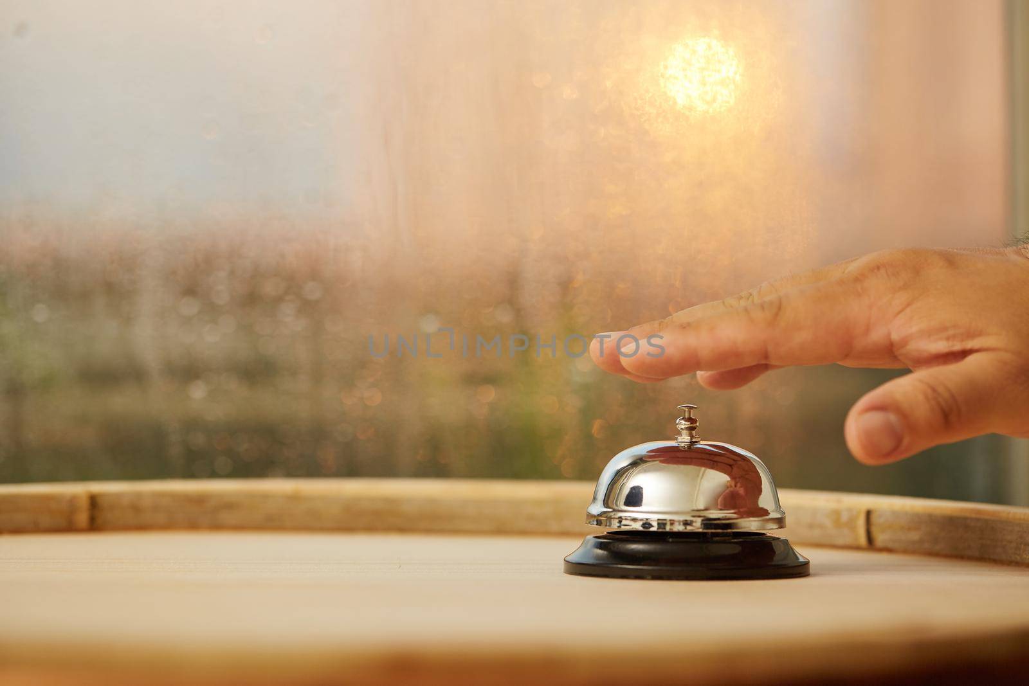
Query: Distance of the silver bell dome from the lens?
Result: 50.3 cm
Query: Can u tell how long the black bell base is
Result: 8.3 cm
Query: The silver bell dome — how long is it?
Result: 6.3 cm
